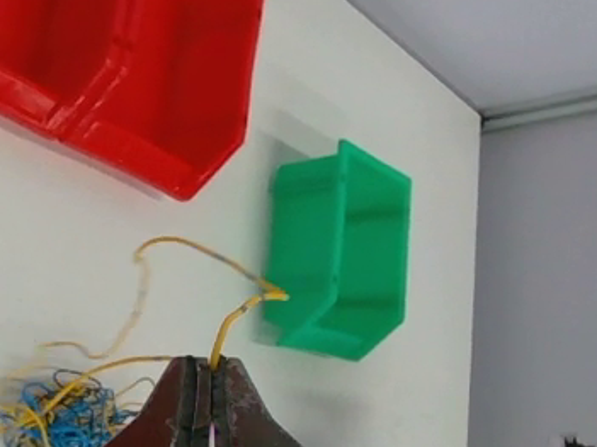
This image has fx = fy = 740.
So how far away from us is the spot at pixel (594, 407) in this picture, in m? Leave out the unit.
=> 0.912
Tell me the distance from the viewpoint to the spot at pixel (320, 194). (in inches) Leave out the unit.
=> 25.5
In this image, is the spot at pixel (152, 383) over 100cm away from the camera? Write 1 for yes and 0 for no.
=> 0
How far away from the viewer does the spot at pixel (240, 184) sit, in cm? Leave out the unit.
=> 65.3
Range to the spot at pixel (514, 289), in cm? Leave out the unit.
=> 100.2
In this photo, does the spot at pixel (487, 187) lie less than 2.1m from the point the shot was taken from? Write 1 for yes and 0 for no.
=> 1
